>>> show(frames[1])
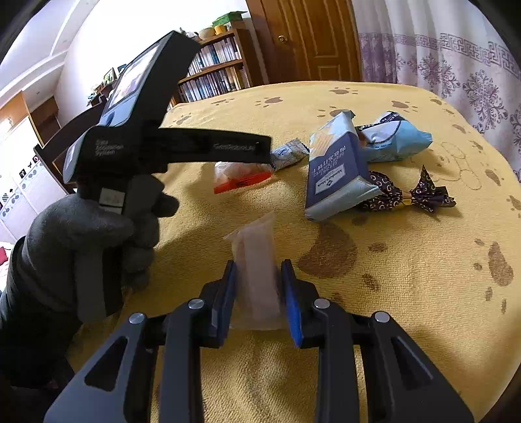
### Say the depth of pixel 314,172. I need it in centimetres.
The camera is 16.8 cm from pixel 314,172.

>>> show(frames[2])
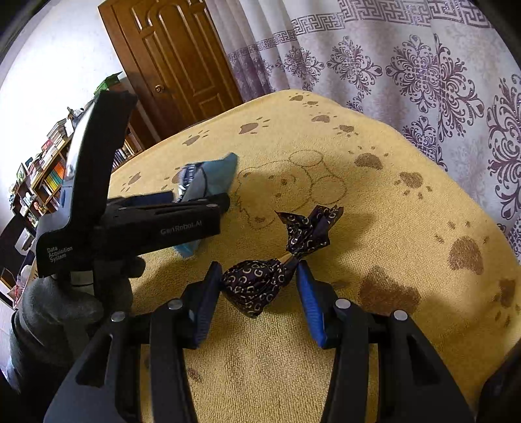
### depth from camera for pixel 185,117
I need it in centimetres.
About 142.5 cm.

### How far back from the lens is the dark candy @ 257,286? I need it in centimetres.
That's 10.6 cm.

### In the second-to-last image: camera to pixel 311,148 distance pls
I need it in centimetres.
About 19.8 cm.

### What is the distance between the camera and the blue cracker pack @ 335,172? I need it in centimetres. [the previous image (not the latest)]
About 13.9 cm from the camera.

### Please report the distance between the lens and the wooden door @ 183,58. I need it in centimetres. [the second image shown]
Roughly 109.8 cm from the viewpoint.

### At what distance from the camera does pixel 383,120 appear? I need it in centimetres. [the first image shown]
The camera is 16.1 cm from pixel 383,120.

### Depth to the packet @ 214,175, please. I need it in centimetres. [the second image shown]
The packet @ 214,175 sits about 17.8 cm away.

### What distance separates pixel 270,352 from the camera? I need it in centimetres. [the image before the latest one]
It's about 9.6 cm away.

